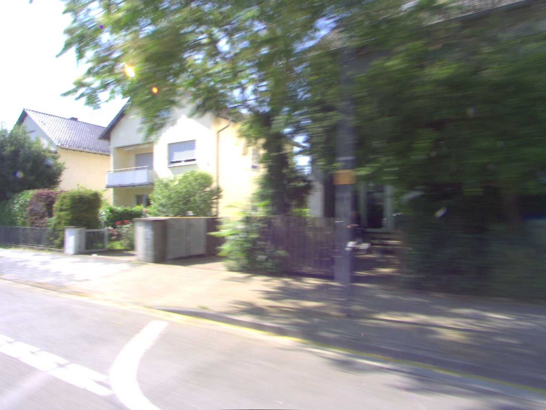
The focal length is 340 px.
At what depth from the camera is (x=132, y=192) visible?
23.6 meters

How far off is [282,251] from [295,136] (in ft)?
8.77

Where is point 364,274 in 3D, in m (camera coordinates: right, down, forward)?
(2.14, 1.57, 7.97)

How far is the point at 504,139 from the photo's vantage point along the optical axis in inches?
190

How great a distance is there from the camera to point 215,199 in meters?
17.5

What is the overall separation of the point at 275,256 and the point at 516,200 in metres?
4.94

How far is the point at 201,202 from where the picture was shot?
16.3 m

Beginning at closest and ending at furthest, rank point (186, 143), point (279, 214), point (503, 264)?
point (503, 264)
point (279, 214)
point (186, 143)

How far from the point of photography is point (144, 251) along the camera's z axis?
9.69 m

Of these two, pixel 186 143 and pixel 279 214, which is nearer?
pixel 279 214

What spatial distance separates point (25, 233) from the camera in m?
14.0

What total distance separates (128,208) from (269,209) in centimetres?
1387

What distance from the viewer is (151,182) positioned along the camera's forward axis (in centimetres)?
2052

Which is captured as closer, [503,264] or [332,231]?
[503,264]

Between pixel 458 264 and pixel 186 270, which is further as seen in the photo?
pixel 186 270

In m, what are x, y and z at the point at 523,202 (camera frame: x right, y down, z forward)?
(4.89, -0.05, 6.78)

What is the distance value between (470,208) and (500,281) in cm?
174

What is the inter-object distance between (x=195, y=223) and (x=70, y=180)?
72.7 feet

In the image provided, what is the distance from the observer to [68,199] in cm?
1213

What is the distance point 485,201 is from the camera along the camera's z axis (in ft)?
23.5

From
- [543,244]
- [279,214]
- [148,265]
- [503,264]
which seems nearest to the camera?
[543,244]

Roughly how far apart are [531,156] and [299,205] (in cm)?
589

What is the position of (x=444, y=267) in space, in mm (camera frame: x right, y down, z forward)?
(3020, 1060, 6037)
